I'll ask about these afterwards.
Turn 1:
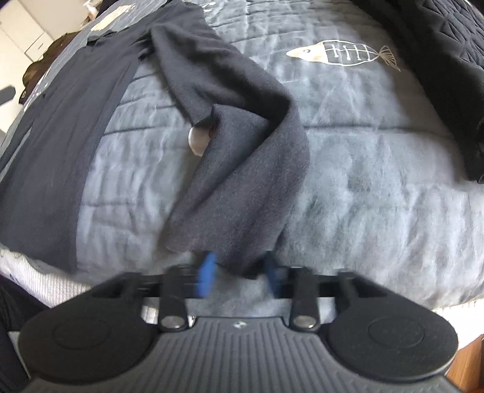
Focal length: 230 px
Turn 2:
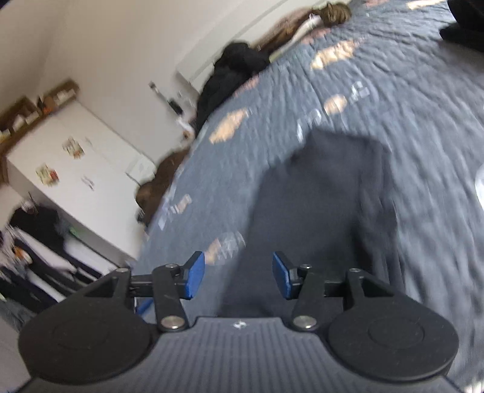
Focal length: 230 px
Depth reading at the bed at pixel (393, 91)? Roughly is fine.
31 centimeters.

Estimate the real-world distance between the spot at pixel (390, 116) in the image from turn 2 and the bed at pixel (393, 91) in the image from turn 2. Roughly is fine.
8 centimeters.

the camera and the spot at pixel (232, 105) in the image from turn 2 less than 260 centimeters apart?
Yes.

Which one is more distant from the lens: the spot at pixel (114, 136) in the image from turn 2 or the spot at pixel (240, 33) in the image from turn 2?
The spot at pixel (114, 136) in the image from turn 2.

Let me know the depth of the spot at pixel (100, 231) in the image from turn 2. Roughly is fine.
175 centimeters.

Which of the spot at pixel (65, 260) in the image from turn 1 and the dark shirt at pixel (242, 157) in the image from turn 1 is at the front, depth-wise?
The dark shirt at pixel (242, 157) in the image from turn 1.

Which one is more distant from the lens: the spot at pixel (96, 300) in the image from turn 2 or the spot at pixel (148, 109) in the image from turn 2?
The spot at pixel (148, 109) in the image from turn 2.

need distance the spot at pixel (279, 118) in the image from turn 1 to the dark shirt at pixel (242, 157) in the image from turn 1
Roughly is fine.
5 centimeters.

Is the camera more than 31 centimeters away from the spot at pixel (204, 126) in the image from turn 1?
No.

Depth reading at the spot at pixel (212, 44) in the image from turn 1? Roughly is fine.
24 centimeters.

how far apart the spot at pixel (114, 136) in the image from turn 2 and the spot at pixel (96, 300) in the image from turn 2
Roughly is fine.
272 centimeters.

